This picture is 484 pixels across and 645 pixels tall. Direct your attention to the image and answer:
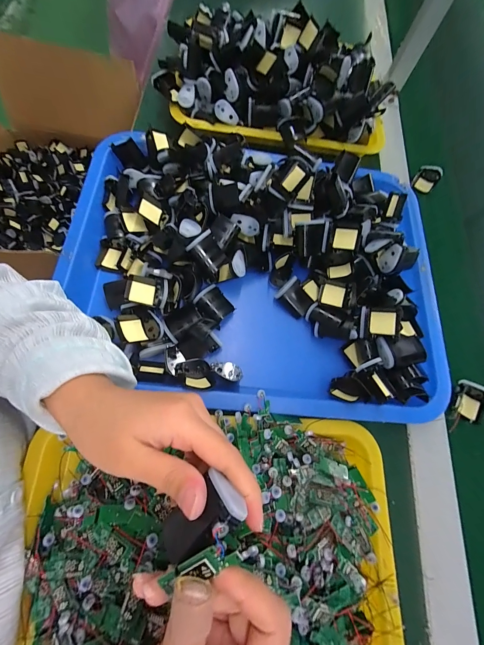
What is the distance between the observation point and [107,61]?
2.442 feet

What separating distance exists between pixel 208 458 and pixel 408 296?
31.3cm

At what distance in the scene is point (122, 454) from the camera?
0.498ft

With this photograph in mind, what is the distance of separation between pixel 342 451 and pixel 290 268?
0.223m

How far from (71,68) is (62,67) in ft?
0.078

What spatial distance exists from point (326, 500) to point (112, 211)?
0.392 meters

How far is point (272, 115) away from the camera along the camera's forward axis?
0.413 meters

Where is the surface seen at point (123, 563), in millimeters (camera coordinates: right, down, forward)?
(-86, 175, 204)

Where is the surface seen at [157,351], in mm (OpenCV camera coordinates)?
(-91, 31, 303)

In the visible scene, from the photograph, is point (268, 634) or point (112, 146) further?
point (112, 146)

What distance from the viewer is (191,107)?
16.05 inches

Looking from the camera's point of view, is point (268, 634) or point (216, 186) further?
point (216, 186)

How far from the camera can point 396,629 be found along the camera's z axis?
23.6 cm

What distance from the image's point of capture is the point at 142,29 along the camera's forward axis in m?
0.730

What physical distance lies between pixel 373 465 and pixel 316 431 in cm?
6.4

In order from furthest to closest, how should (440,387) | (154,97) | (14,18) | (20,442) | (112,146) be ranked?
(14,18) > (154,97) > (112,146) > (440,387) > (20,442)

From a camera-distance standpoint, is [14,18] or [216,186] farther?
[14,18]

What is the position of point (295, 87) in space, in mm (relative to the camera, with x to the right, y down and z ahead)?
(79, -344, 411)

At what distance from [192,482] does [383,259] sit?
328mm

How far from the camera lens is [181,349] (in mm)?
311

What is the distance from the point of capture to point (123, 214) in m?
0.338

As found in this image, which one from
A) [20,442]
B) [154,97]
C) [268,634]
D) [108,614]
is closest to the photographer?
[268,634]

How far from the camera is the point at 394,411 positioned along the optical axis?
0.291 metres
